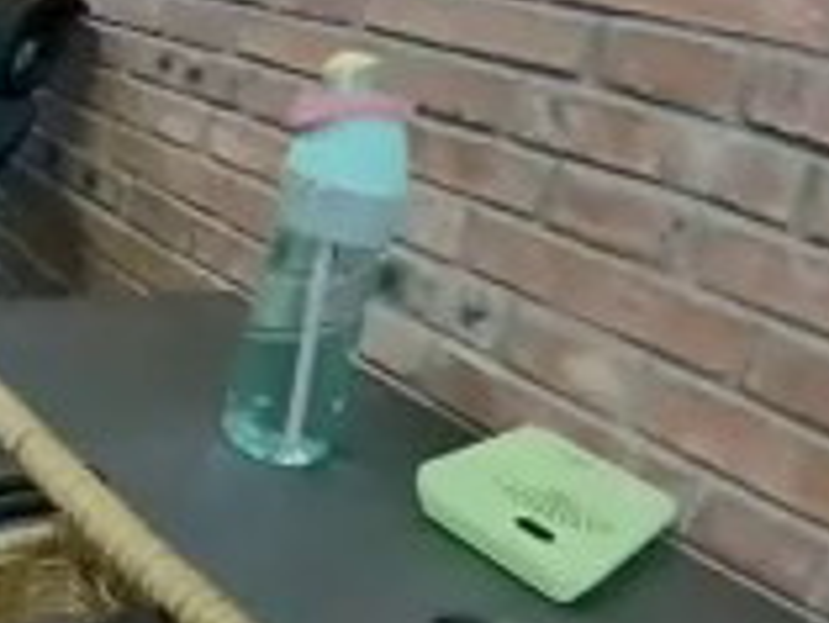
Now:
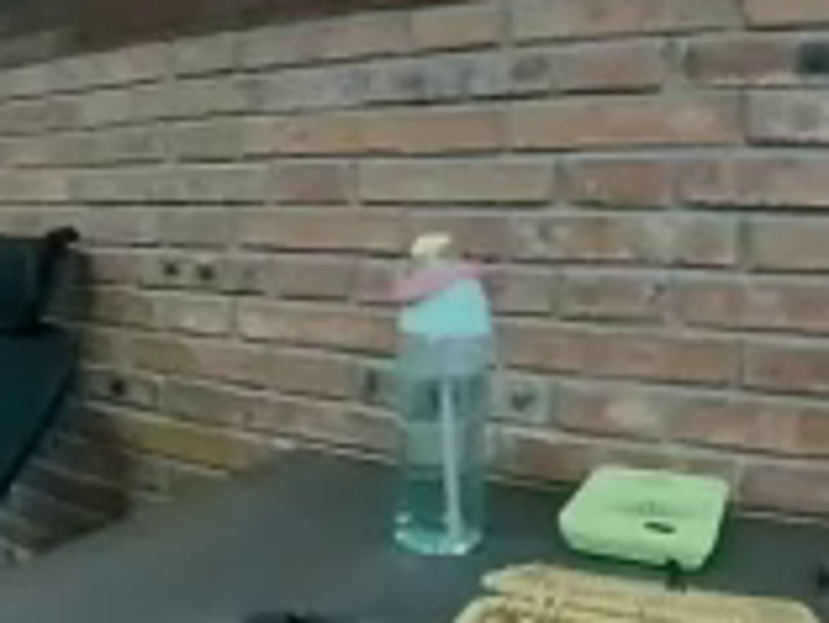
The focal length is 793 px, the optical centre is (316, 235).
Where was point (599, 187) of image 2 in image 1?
[641, 70]
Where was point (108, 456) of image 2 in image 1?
[67, 250]
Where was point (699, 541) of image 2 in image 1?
[584, 565]
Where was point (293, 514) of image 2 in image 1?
[144, 355]
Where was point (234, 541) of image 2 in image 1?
[49, 360]
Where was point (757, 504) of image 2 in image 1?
[707, 546]
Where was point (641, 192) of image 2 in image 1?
[694, 90]
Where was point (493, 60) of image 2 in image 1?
out of view
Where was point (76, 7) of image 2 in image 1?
out of view
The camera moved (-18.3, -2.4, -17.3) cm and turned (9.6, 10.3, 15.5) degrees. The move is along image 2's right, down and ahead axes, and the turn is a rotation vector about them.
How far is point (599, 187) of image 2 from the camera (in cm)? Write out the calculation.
Same point in image 1: (641, 70)
Lens distortion: too large to triangulate
Depth ≈ 80.1 cm
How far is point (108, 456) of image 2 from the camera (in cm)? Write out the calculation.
Same point in image 1: (67, 250)
Lens distortion: too large to triangulate
Depth ≈ 117.8 cm
